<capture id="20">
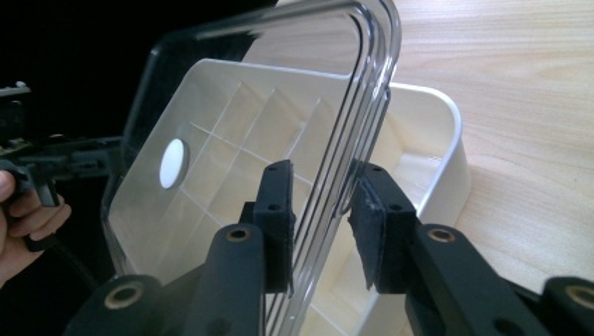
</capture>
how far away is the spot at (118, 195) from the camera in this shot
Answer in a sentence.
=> That's 310 mm.
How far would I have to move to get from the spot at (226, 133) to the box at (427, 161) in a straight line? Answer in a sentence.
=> I get 190 mm.
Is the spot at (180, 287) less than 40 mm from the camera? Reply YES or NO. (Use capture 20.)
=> NO
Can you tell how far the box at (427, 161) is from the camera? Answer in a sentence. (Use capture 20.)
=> The box at (427, 161) sits about 213 mm away.
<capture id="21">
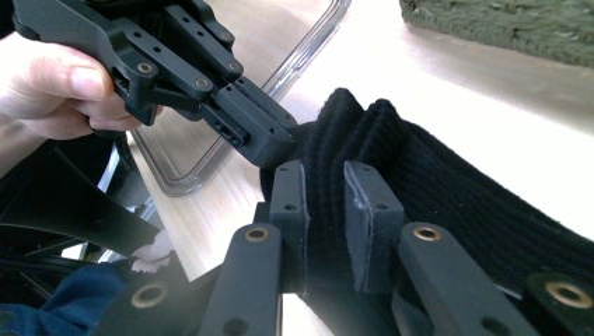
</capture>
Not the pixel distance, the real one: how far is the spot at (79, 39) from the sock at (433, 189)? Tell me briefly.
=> Estimated: 147 mm.
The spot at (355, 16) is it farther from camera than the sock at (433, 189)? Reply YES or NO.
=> YES
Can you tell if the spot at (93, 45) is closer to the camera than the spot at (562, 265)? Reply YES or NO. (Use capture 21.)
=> NO
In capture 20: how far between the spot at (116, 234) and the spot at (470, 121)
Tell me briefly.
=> Approximately 319 mm.
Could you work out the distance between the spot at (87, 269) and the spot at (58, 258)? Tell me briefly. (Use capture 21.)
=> roughly 1225 mm
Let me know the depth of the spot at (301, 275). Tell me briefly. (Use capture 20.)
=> 100 mm.
